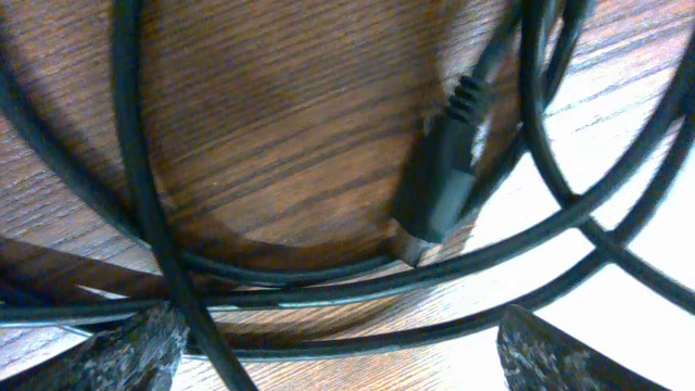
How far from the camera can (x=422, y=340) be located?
12.2 cm

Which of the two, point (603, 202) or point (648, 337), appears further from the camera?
point (648, 337)

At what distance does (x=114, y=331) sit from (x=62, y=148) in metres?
0.045

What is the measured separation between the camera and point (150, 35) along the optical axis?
8.1 centimetres

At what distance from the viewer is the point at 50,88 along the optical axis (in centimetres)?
8.0

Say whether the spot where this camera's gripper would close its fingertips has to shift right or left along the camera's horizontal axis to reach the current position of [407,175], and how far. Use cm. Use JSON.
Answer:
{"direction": "right", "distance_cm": 1.9}

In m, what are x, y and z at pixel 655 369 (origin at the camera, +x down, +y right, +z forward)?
(0.084, 0.148, 0.169)

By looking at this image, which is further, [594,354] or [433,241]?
[433,241]

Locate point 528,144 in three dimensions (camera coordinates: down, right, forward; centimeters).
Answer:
(-1.6, 5.7, 11.2)

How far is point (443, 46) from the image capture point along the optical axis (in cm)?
9.9

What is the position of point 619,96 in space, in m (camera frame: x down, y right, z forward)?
(-0.034, 0.092, 0.119)

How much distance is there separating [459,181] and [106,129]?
0.090 m

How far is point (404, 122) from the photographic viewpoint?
4.03 inches

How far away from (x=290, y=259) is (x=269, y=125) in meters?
0.039

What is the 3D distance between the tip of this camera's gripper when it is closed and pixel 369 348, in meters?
0.029

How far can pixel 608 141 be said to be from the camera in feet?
0.405

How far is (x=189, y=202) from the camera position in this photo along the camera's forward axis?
93 millimetres

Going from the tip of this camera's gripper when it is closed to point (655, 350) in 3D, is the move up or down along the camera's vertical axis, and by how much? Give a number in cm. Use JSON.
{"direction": "down", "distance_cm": 3.9}

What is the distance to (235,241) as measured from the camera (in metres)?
0.100

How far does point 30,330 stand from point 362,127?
0.341ft

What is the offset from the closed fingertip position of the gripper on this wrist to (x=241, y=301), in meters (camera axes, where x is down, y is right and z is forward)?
(-0.003, -0.030, 0.007)

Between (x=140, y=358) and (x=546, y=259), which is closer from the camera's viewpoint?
(x=140, y=358)

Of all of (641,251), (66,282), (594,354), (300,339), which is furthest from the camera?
(641,251)

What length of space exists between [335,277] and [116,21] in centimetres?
8.5

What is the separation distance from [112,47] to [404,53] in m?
0.071

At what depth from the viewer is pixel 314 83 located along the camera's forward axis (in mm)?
93

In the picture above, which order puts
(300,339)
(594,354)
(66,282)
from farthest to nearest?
(300,339) > (66,282) > (594,354)
